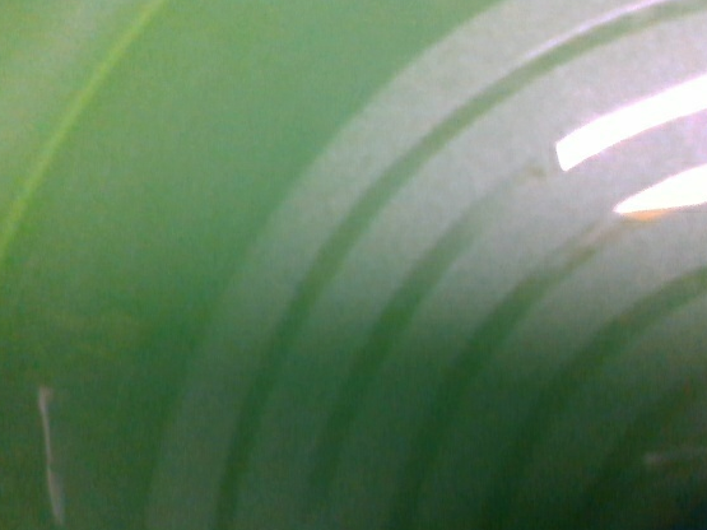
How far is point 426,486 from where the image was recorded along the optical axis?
0.062m

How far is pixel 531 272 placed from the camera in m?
0.063

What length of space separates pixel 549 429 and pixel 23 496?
43mm

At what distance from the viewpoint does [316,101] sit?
0.207 feet

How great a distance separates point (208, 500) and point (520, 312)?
2.9cm

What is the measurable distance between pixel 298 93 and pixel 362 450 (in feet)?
0.096

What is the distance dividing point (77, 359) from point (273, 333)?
1.6cm

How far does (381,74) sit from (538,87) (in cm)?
1.3

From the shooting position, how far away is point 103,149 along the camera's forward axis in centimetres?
6.3

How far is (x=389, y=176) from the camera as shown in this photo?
2.48 inches

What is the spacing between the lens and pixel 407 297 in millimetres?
63

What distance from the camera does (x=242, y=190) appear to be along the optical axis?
0.063 meters

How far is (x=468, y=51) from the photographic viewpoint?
6.3cm

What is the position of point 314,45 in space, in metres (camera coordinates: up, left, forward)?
(0.018, 0.003, 0.063)

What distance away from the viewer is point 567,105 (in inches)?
2.46

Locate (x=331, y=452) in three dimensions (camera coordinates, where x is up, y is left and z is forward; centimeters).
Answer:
(-1.5, 0.2, 6.3)

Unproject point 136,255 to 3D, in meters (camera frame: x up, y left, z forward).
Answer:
(0.001, 0.018, 0.063)

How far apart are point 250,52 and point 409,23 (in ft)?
0.043
